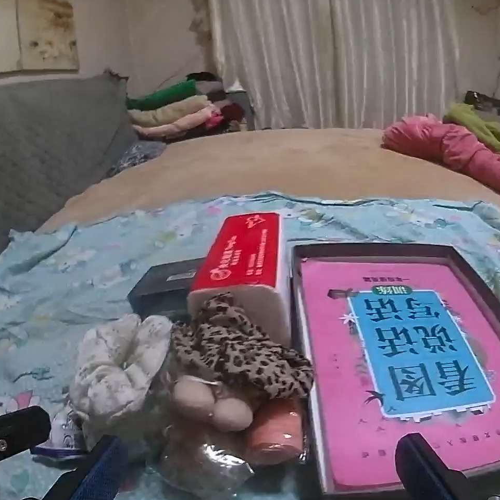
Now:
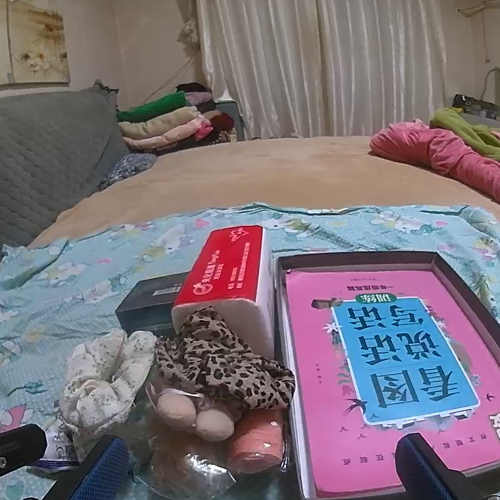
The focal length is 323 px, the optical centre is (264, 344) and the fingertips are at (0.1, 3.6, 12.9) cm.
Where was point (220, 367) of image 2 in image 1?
[240, 354]
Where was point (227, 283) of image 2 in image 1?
[246, 269]
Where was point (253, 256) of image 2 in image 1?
[271, 243]
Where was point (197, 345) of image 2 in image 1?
[215, 331]
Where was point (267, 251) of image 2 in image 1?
[284, 239]
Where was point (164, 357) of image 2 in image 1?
[181, 342]
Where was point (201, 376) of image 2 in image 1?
[219, 364]
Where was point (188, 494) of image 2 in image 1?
[203, 485]
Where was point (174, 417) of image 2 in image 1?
[191, 405]
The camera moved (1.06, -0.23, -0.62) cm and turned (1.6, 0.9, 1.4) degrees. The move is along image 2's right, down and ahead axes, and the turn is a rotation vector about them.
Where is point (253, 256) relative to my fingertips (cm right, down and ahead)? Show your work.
Same point in image 1: (271, 243)
Lens distortion: small
With the camera's turn undone = (271, 243) rotated by (-1.6, -0.9, -1.4) degrees = (264, 253)
Shift in x = 264 − 253 = 11 px
Pixels from centre = 264 − 264 = 0 px
Depth = (focal length × move right − pixels from centre × move ahead) ÷ shift = (323 × 1.06 − 0 × (-0.62)) ÷ 11 = (342.38 − 0) ÷ 11 = 342.38 ÷ 11 = 31.1 cm
Right of the camera ≈ -1.1 cm
Down from the camera ≈ -8.7 cm
From the fingertips = (right, down, depth) − fingertips = (-1.1, -8.7, 31.1) − (0.1, 3.6, 12.9) = (-1.2, -12.3, 18.2) cm
Would the fingertips close on that exact spot? no
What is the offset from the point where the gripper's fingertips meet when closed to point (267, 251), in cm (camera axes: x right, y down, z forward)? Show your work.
Same point in image 1: (284, 239)
Lens distortion: small
With the camera's turn undone = (284, 239) rotated by (-1.6, -0.9, -1.4) degrees = (276, 249)
Shift in x = 276 − 267 = 9 px, too small to triangulate
Depth by eye ≈ 34.8 cm
Right of the camera ≈ 0.4 cm
Down from the camera ≈ -10.3 cm
From the fingertips = (right, down, depth) − fingertips = (0.4, -10.3, 34.8) − (0.1, 3.6, 12.9) = (0.3, -13.9, 21.9) cm
Would the fingertips close on that exact spot? no
